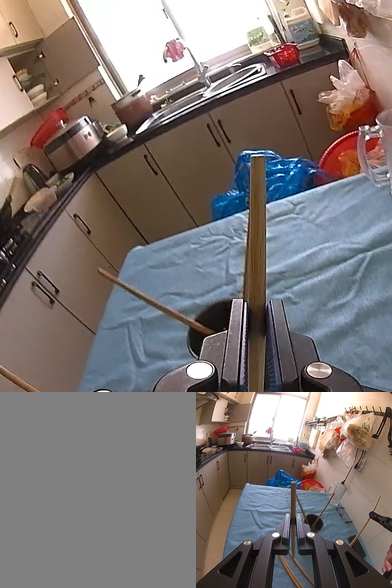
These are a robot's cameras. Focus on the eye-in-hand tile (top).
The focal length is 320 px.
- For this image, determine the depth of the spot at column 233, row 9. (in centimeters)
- 170.4 cm
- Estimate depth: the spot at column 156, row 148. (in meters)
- 1.591 m
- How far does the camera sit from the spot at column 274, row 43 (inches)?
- 67.5 in
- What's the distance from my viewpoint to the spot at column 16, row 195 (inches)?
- 66.9 in
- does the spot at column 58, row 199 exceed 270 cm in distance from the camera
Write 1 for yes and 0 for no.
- 0
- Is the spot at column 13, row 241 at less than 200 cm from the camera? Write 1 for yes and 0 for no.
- 1
